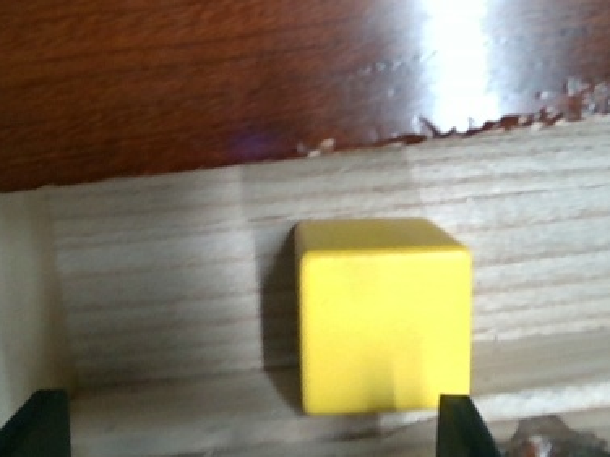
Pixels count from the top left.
Is the block located at (382, 318) inside 3 centimetres of the manipulator's finger tips? Yes or no?
=> no
